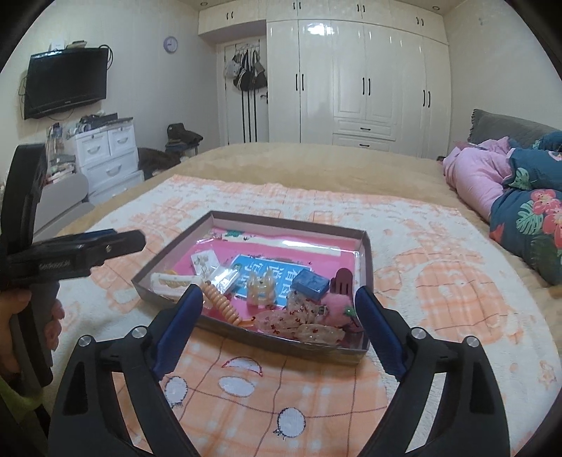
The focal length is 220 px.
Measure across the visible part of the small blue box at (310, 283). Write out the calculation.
Real size ~ 3.3 cm
Opposite edges: (305, 296), (316, 273)
Size in the image = sqrt((316 - 305)**2 + (296 - 273)**2) = 25 px
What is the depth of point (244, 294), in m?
0.277
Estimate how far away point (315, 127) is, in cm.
236.1
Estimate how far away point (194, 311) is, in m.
0.097
